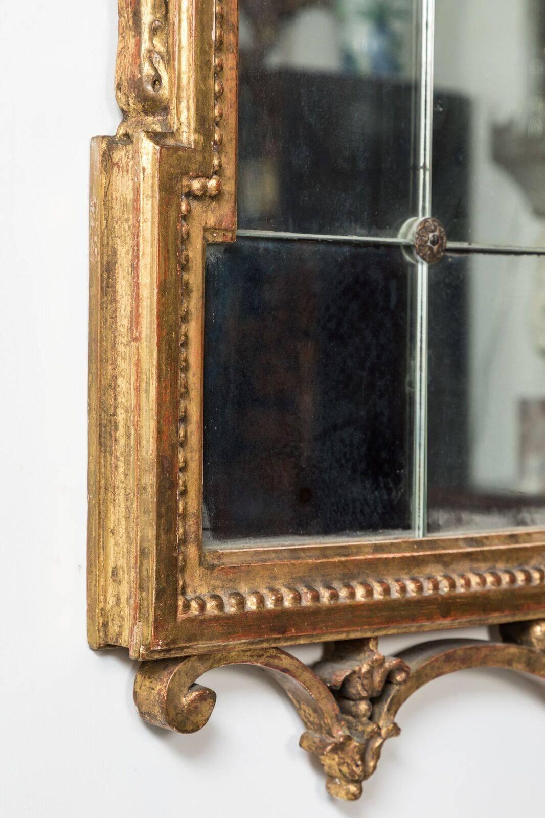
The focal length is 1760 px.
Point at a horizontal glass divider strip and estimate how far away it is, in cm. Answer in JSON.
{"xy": [321, 238], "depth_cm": 129.4}
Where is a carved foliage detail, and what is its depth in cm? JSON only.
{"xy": [355, 706], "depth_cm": 130.9}
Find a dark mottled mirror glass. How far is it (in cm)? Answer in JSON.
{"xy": [307, 391], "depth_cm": 129.1}
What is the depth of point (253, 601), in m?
1.24
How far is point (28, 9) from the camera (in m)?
1.20
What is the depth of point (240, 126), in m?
1.25
